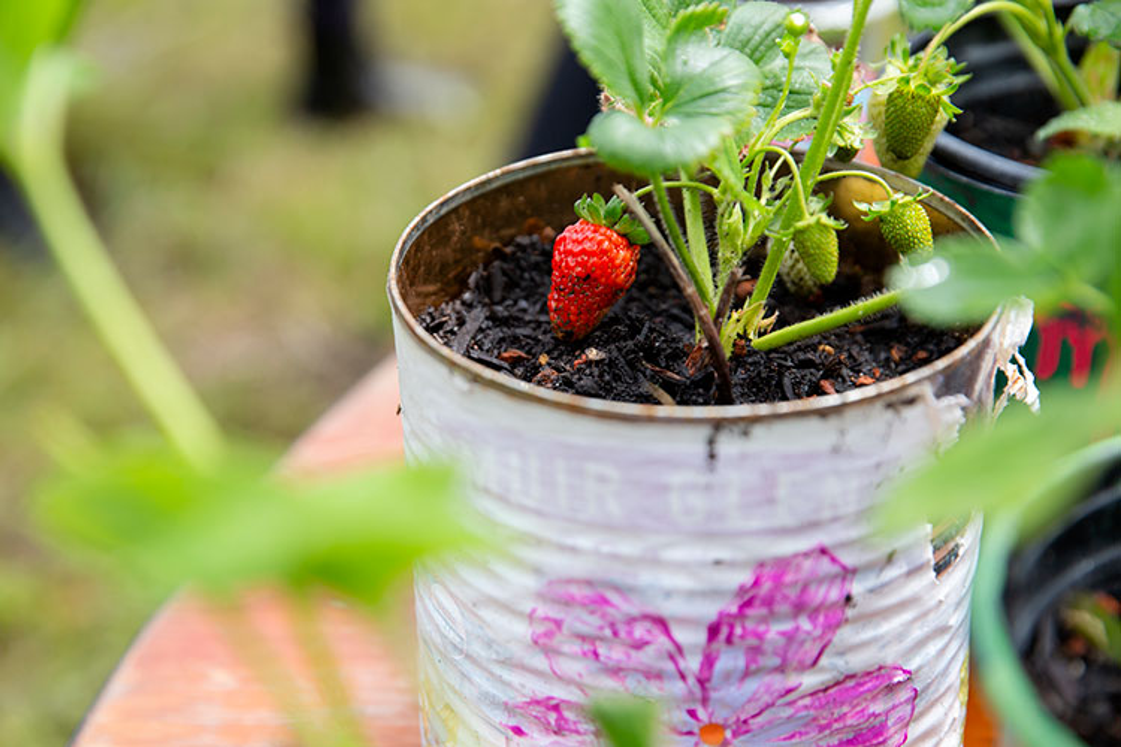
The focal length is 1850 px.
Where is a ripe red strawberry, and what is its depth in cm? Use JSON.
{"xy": [592, 266], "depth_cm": 49.1}
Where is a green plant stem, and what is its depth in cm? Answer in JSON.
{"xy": [97, 268], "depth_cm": 35.2}
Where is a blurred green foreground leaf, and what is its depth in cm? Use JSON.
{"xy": [254, 522], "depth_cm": 26.9}
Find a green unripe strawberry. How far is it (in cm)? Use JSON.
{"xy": [909, 120], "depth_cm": 51.1}
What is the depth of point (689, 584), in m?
0.433
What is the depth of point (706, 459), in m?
0.414
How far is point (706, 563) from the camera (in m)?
0.430
